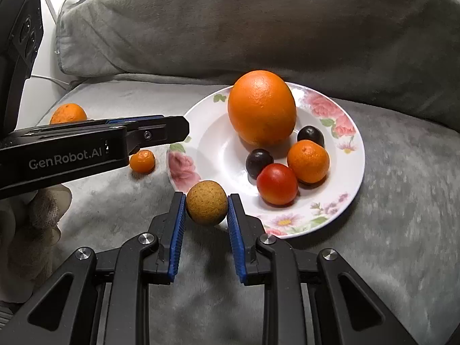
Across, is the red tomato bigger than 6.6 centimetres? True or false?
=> false
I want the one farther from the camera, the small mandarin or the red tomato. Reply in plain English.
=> Looks like the small mandarin.
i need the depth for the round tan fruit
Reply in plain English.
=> Close to 10.8 centimetres.
